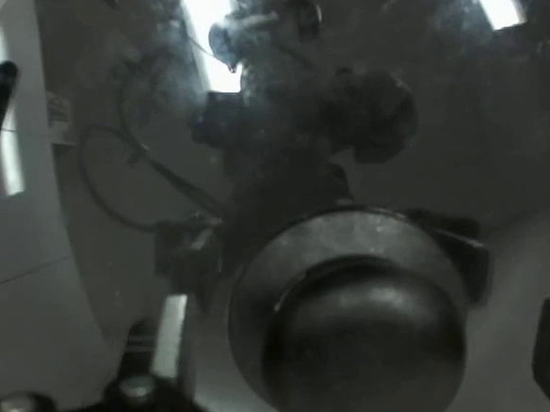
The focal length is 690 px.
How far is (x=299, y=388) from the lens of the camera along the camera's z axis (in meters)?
0.15

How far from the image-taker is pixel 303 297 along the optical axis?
14.6 centimetres

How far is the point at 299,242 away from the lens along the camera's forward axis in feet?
0.51

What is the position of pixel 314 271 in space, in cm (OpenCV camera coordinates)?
(0.8, 1.4, 15.0)

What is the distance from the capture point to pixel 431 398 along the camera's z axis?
15.0 centimetres

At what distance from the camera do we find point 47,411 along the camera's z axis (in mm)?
106

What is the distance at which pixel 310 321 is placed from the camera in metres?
0.15

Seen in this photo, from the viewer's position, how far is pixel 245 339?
5.99 inches

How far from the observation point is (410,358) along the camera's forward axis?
0.15 m

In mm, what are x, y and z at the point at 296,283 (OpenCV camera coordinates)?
(4, 17, 149)

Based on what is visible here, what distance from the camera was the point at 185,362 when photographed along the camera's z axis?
5.06 inches
